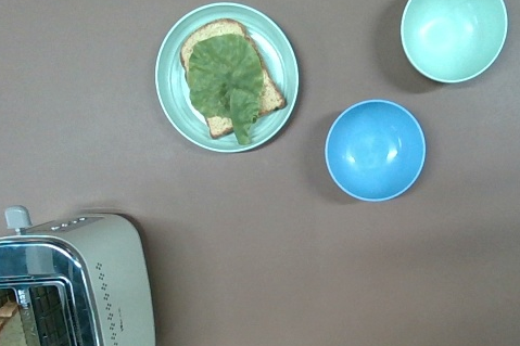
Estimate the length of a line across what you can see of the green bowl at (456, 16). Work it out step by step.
True size ≈ 13.3 cm
Opposite edges: (401, 26), (506, 26)
Size in the image = 506 − 401 = 105 px
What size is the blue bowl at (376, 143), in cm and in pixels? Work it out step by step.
True size ≈ 13.5 cm
Opposite edges: (375, 100), (375, 201)
Size in the image = 201 − 100 = 101 px
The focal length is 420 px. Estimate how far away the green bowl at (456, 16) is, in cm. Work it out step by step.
Depth = focal length × true size ÷ size in the image = 420 × 13.3 ÷ 105 = 53.2 cm
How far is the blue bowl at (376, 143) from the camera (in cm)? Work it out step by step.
Depth = focal length × true size ÷ size in the image = 420 × 13.5 ÷ 101 = 56.1 cm
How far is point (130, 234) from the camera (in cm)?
60.8
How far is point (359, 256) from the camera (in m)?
0.650
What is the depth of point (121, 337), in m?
0.546
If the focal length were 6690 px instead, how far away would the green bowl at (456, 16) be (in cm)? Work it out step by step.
Depth = focal length × true size ÷ size in the image = 6690 × 13.3 ÷ 105 = 847.4 cm
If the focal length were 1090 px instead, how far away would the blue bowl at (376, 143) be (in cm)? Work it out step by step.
Depth = focal length × true size ÷ size in the image = 1090 × 13.5 ÷ 101 = 145.7 cm
